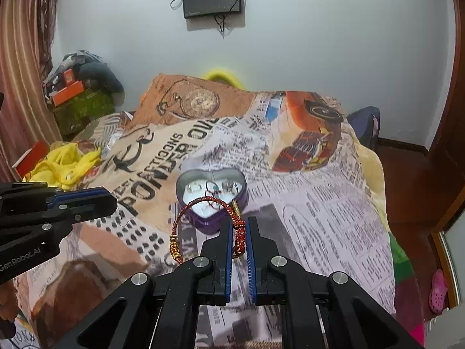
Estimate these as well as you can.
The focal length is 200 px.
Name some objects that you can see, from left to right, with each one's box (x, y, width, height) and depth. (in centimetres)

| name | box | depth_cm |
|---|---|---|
| purple heart-shaped box | [176, 168, 72, 67] | 23.5 |
| ring | [186, 183, 16, 10] | 28.4 |
| ring | [222, 179, 17, 15] | 28.0 |
| dark blue bag | [347, 106, 33, 44] | 110.4 |

